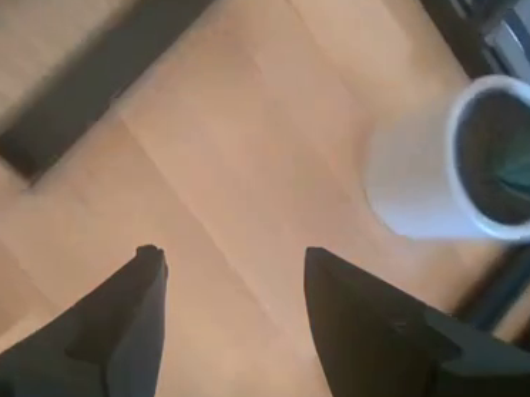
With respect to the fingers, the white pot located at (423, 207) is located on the right.
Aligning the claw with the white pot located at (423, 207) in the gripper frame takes 13 cm right and 5 cm down.
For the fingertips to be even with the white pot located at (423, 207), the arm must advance 17 cm.
